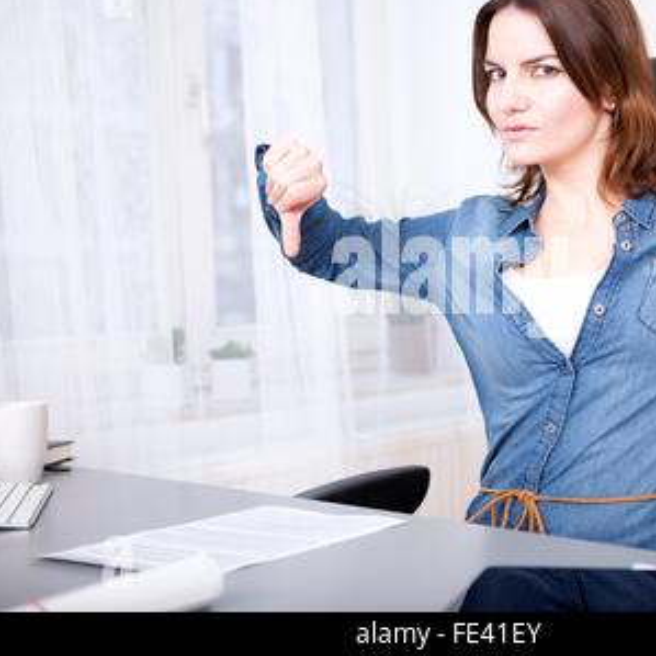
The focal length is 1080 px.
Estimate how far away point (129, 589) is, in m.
0.72
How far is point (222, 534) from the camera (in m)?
0.94
